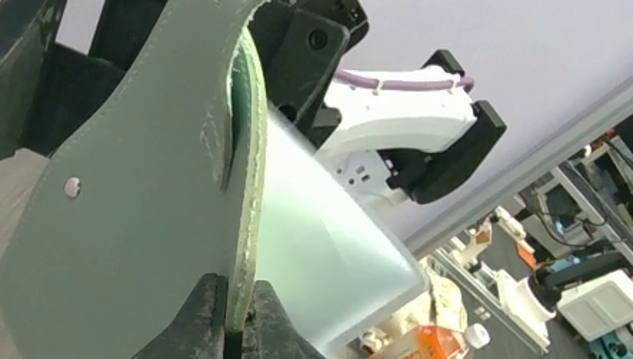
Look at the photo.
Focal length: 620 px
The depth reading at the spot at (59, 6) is 23.7 cm.
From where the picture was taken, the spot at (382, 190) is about 60.5 cm away.
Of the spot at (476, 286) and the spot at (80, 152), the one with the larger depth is the spot at (476, 286).
